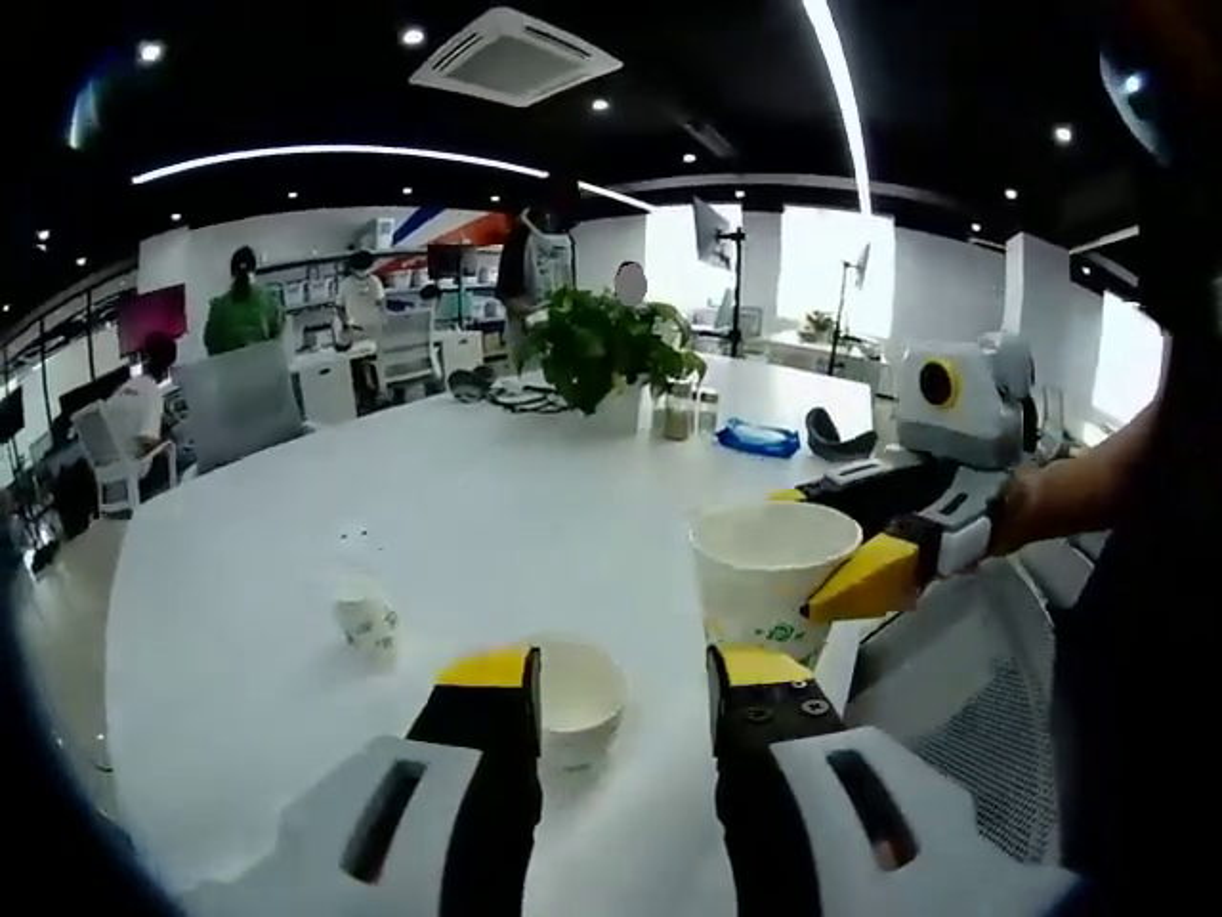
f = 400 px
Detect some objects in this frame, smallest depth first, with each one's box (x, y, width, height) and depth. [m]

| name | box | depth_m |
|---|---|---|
| green potted plant | [525, 288, 181, 142] | 0.733 |
| blue wipes package | [716, 418, 84, 40] | 0.808 |
| glass jar | [663, 380, 32, 61] | 0.846 |
| glass jar | [697, 388, 23, 49] | 0.878 |
| gray mesh office chair | [376, 309, 65, 86] | 2.592 |
| black monitor | [428, 243, 49, 38] | 3.352 |
| green potted plant | [798, 311, 36, 31] | 3.717 |

